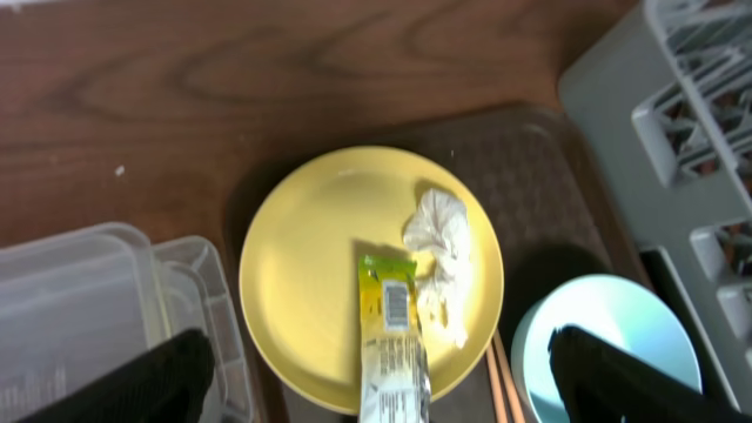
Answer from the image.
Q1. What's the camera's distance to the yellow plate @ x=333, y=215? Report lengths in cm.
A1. about 29.1 centimetres

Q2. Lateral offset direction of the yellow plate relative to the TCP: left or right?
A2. left

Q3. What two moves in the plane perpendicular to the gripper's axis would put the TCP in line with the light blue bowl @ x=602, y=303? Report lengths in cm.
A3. right by 16.1 centimetres, then down by 10.6 centimetres

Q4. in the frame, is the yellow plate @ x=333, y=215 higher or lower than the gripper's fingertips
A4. higher

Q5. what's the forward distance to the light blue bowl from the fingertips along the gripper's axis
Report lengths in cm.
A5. about 14.5 centimetres

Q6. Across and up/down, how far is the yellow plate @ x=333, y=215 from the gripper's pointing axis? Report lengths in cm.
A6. left by 3.4 centimetres, then down by 5.8 centimetres

